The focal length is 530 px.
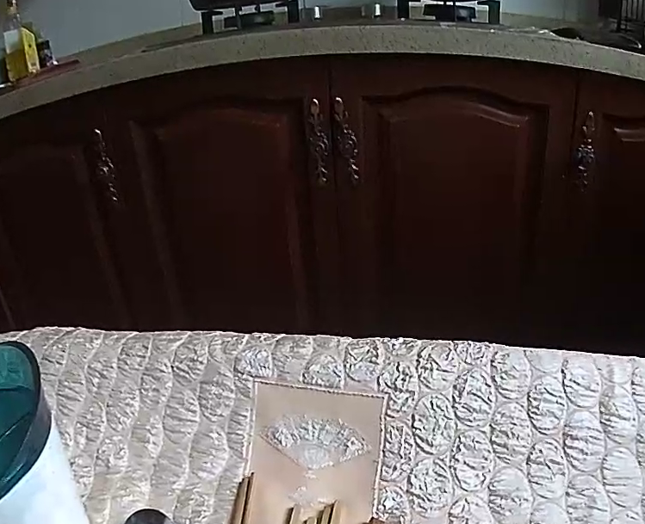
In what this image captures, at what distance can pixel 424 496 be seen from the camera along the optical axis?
1.077 feet

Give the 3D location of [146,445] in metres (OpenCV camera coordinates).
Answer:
(-0.142, 0.139, 0.385)

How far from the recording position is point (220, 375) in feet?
1.338

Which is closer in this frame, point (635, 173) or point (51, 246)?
point (635, 173)

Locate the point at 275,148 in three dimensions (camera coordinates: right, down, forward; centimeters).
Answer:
(-8.2, -20.2, 91.4)

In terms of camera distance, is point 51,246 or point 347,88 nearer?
point 347,88

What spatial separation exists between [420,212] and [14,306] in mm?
948

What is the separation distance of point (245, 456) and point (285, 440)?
3.3 cm

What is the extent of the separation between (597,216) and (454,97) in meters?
0.333

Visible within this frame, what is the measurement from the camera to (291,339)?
0.423m

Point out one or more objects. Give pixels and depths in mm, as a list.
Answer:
- quilted cream cloth [560, 479]: 321 mm

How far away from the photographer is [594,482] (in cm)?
31.3

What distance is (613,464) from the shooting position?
318 millimetres

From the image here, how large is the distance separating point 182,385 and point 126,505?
0.355 ft

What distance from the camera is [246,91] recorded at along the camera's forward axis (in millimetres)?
871

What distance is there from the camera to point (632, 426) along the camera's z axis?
1.090 feet

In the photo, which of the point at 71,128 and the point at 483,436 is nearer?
the point at 483,436

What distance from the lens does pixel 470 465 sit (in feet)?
1.113
